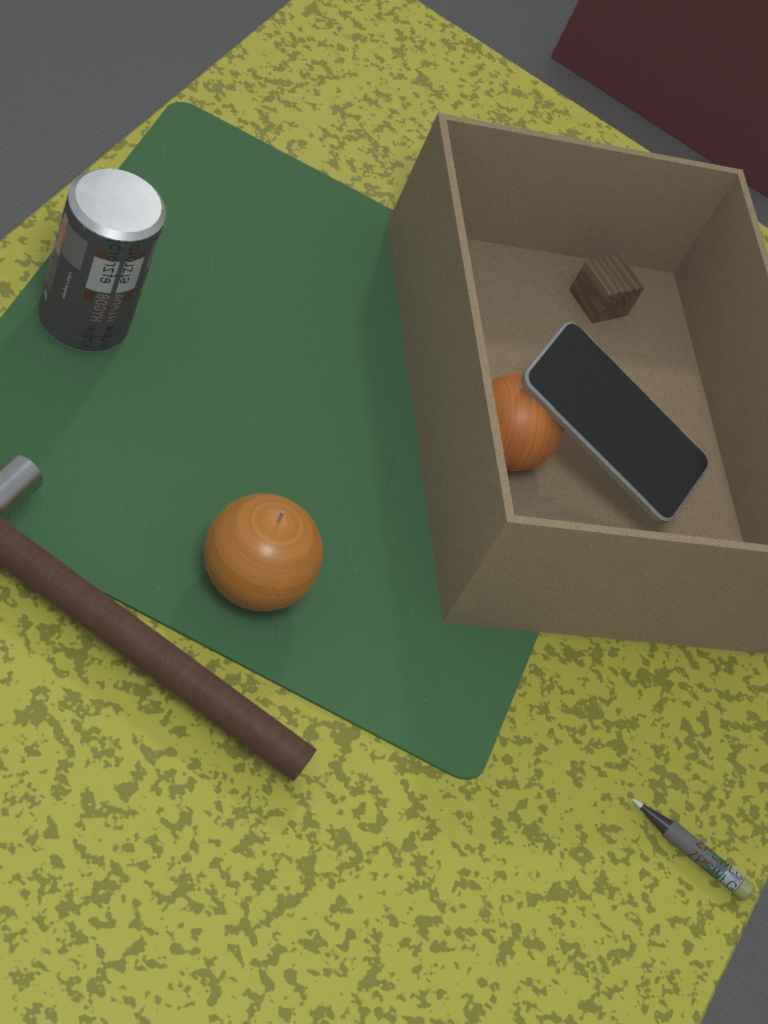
<question>From where the camera stands, is the can at <100, 259> or the cube at <606, 288> closer? Use a full sentence.</question>
<answer>Looking at the can at <100, 259> and the cube at <606, 288>, the camera sits closer to the can.</answer>
<question>Is the distance from the camera to the marker at <699, 853> smaller than the distance from the camera to point <132, 169>?</question>
<answer>yes</answer>
<question>What depth does the camera see point <701, 487> at? A rough figure will do. Use a full sentence.</question>
<answer>The z-distance from the camera to point <701, 487> is 1.4m.</answer>
<question>I need the actual distance from the phone at <615, 422> to the can at <100, 259>, not the on-screen one. A rough figure will do. Use a full sentence.</question>
<answer>Between the phone at <615, 422> and the can at <100, 259>, the distance is 0.4m.</answer>
<question>How far is point <764, 471> from where the picture was taken? A rough figure will do. Use a full sentence.</question>
<answer>Relative to the camera, point <764, 471> sits at a depth of 1.4m.</answer>
<question>Estimate depth: the phone at <615, 422>. A rough figure will do. Use a full sentence.</question>
<answer>The distance from the camera to the phone at <615, 422> is 1.3m.</answer>
<question>Compute the depth of point <416, 233> in camera coordinates. A rough figure will do. Use a full sentence.</question>
<answer>As far as I can tell, point <416, 233> is 1.4m from the camera.</answer>
<question>how far away is point <433, 106> from the camera in this shot
A rough figure will do. Use a full sentence.</question>
<answer>The depth at point <433, 106> is 1.6m.</answer>
